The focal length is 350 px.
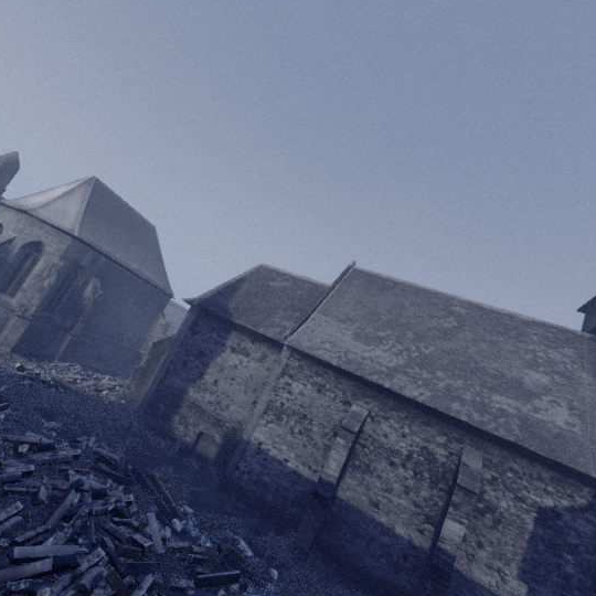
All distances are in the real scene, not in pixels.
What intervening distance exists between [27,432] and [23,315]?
10.8 metres

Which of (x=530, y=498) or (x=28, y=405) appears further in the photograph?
(x=28, y=405)

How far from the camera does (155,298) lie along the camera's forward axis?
2849 cm

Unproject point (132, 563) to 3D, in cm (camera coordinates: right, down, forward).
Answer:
(-346, 555, 744)

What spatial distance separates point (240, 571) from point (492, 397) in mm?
11106

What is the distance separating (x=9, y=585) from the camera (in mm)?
5592

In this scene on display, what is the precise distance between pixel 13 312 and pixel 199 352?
1017 centimetres

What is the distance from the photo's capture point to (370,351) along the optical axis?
54.4 feet

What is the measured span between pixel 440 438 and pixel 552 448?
356cm

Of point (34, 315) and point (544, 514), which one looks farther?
point (34, 315)

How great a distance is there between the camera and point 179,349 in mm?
19627

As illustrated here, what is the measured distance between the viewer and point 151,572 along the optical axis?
802 centimetres

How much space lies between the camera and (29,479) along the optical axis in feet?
29.5

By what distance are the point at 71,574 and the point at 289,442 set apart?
9.72 meters

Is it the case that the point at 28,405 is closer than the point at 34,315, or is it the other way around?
the point at 28,405

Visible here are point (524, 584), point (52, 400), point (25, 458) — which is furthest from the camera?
point (52, 400)

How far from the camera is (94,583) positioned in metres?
6.64

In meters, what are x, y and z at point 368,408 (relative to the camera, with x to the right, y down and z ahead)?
(2.90, 4.64, 14.95)

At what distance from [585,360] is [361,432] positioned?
10385mm

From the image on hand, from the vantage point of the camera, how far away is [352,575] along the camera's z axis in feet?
43.1

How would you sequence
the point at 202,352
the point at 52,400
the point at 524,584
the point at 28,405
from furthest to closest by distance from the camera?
the point at 202,352
the point at 52,400
the point at 28,405
the point at 524,584

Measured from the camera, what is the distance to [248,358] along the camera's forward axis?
18.2m

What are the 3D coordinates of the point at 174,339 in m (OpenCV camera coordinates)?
(-7.69, 2.59, 21.86)
